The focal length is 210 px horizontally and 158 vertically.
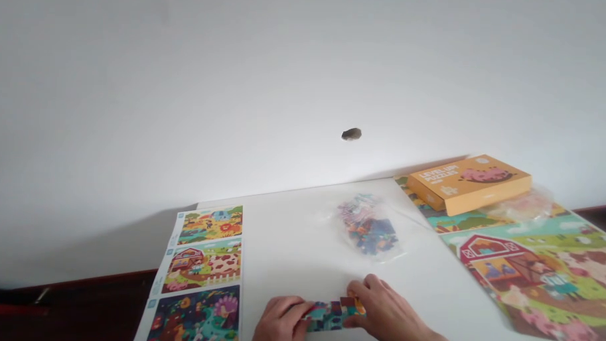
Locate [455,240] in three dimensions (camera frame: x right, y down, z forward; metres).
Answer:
(0.321, 0.194, 0.427)

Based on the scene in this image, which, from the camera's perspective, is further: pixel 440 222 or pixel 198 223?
pixel 198 223

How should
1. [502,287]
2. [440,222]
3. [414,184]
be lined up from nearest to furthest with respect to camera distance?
1. [502,287]
2. [440,222]
3. [414,184]

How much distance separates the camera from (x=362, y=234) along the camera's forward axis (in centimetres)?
44.0

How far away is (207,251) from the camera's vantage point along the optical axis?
0.456 metres

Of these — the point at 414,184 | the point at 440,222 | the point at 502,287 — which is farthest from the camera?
the point at 414,184

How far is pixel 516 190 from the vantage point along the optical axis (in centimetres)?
46.1

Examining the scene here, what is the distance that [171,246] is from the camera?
0.472 metres

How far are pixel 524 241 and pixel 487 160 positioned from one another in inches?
9.71

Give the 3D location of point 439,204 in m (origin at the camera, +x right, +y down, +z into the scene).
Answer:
(0.308, 0.102, 0.460)

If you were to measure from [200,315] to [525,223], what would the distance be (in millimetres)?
692

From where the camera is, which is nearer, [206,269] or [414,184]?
[206,269]

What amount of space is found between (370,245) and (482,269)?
0.666 ft

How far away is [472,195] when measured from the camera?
44.5 cm

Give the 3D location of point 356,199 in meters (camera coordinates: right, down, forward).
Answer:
(0.131, 0.094, 0.502)

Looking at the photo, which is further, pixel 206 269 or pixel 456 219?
pixel 456 219

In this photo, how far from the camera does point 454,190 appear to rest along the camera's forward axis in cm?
45.6

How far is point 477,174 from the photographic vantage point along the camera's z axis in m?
0.483

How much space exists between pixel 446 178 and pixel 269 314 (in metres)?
0.505

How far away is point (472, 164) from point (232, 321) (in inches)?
26.62

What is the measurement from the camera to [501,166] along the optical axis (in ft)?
1.612

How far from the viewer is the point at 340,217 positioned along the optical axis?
469 mm

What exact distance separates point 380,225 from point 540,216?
1.043 feet
